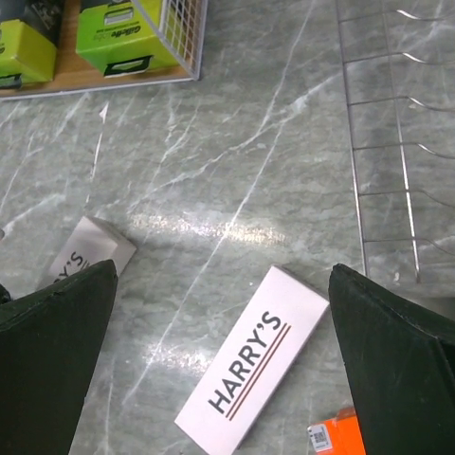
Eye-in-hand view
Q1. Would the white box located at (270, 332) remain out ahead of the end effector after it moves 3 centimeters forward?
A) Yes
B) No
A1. A)

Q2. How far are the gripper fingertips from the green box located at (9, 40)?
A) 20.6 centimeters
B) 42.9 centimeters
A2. B)

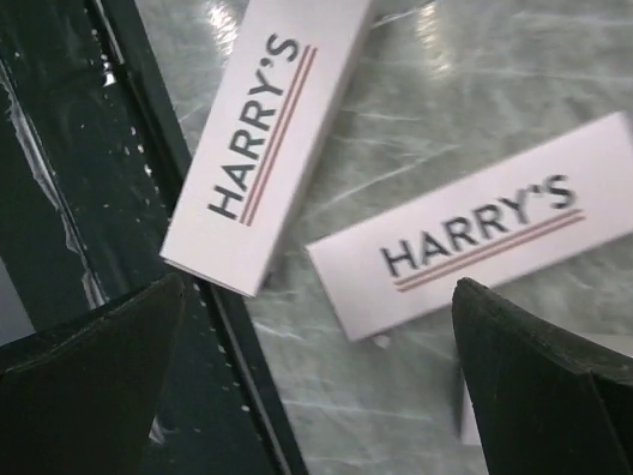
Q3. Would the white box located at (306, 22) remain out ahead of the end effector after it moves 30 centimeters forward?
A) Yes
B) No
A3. B)

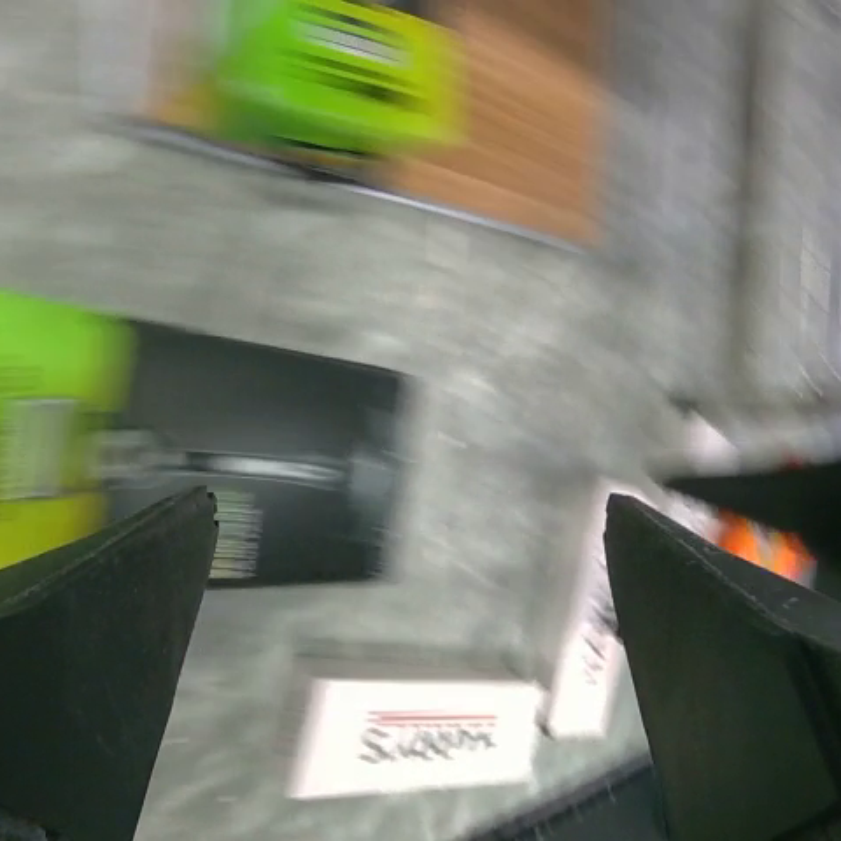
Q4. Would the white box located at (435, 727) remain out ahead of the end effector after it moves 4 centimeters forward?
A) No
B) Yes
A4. A)

